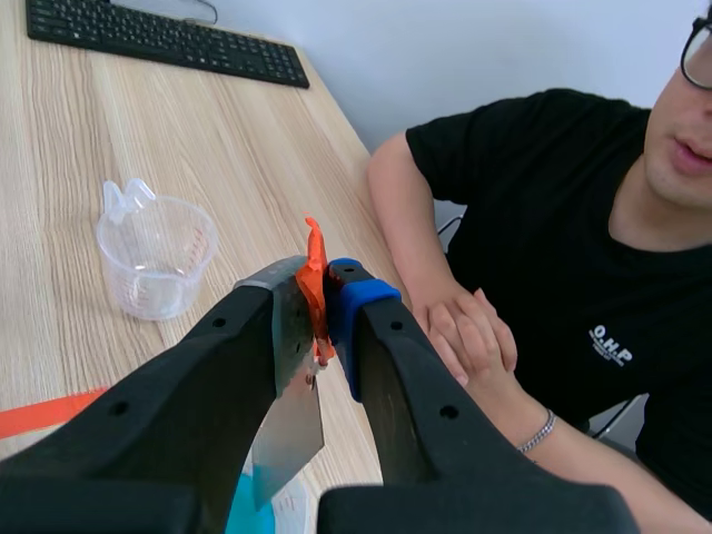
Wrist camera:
Prompt: Who's farther from the camera here, point (267, 275) or point (587, 224)?
Response: point (587, 224)

Prompt: Tell me how far into the scene point (348, 322) sits, measured from the camera.
Response: 10.5 cm

Prompt: Depth comparison between point (114, 176) and point (55, 394): which is farther?
Response: point (114, 176)

